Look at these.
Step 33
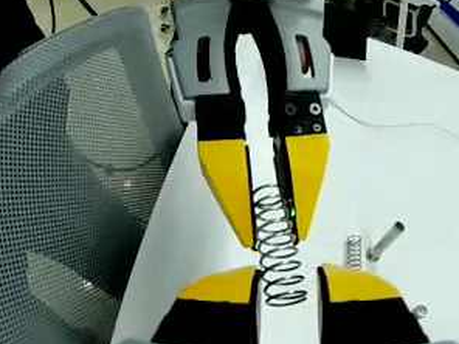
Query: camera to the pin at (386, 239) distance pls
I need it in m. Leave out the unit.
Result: 0.288
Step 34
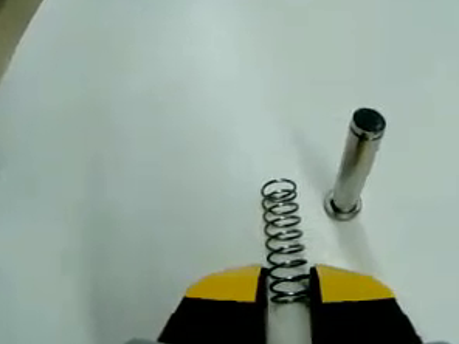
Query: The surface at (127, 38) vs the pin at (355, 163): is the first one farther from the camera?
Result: Yes.
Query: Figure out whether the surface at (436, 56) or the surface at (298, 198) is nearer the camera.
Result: surface at (298, 198)
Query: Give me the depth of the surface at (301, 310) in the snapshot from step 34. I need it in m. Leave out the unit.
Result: 0.119
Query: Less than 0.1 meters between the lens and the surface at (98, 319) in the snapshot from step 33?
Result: No.
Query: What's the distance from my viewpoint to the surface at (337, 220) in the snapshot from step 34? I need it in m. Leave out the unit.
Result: 0.138
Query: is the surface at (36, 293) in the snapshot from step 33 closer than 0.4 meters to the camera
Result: Yes.
